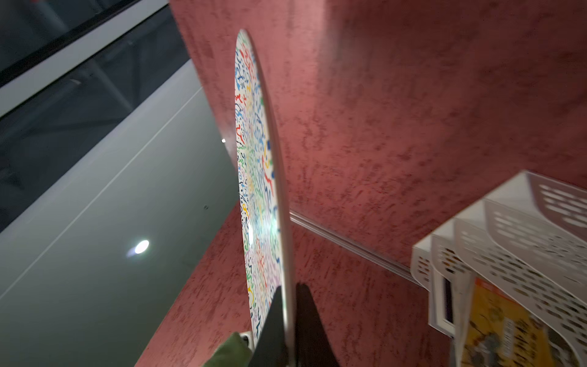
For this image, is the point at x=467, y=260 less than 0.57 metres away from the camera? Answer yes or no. yes
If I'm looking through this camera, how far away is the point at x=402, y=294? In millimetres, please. approximately 813 millimetres
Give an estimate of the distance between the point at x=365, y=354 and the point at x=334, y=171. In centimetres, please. approximately 64.0 centimetres
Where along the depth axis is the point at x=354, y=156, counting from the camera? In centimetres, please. approximately 46.9 centimetres
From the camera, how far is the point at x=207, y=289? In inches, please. approximately 32.1 inches
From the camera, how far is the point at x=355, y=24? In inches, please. approximately 10.7 inches
